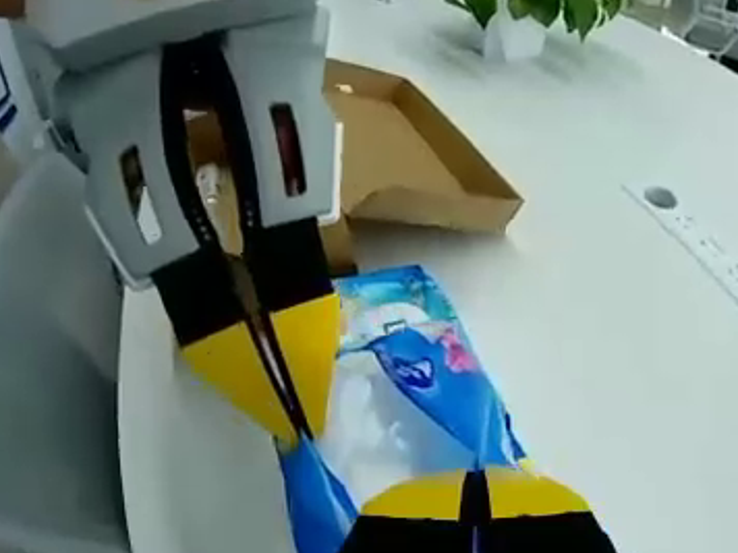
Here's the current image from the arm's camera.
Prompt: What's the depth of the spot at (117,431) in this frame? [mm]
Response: Maybe 363 mm.

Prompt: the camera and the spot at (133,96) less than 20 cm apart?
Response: yes

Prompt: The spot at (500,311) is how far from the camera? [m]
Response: Depth: 0.344 m.

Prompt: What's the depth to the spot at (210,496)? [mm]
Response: 282 mm or so.

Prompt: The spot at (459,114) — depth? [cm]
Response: 56.8 cm, roughly.

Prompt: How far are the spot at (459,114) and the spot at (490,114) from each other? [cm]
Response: I'd say 4.3 cm.

